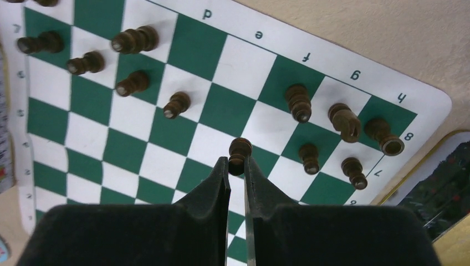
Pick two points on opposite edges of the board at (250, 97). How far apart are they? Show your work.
Real size ≈ 34.5 cm
Endpoints: (10, 117), (424, 83)
Size in the image = √((424 - 10)² + (117 - 83)²) = 415 px
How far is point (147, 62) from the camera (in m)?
0.182
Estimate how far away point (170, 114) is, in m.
0.170
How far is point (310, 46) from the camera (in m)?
0.163
